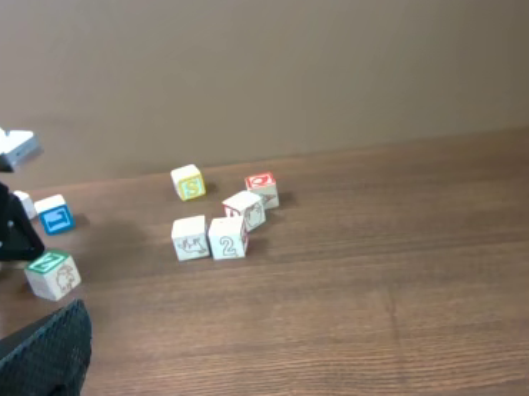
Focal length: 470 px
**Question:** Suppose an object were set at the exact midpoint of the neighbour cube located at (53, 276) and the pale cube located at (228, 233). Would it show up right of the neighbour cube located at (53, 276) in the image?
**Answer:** yes

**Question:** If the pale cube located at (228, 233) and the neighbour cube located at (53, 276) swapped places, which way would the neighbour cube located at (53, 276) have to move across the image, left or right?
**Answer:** right

